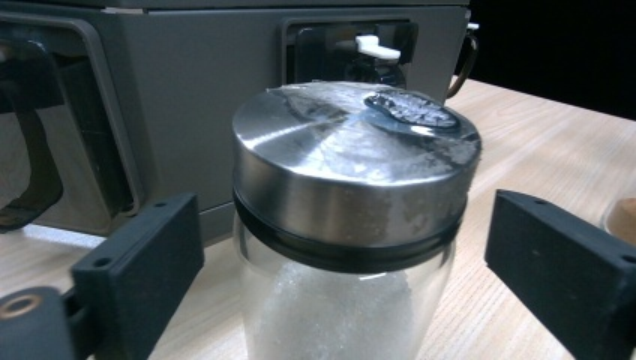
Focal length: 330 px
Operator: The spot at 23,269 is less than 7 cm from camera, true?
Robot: No
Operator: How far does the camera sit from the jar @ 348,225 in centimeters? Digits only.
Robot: 5.9
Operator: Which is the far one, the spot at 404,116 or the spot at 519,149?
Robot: spot at 519,149
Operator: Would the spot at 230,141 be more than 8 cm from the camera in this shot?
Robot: Yes
